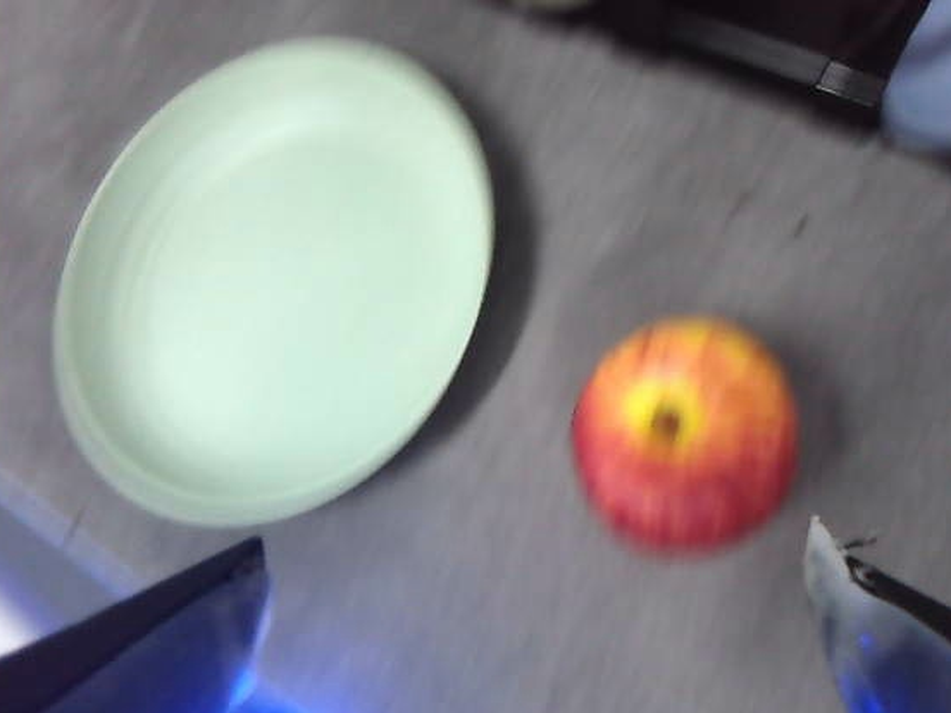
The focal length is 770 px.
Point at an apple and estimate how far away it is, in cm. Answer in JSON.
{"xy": [683, 429], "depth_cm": 22.8}
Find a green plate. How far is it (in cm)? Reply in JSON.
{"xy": [269, 297], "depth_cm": 34.7}
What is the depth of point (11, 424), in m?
0.370
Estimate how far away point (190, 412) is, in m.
0.339
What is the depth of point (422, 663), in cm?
29.8
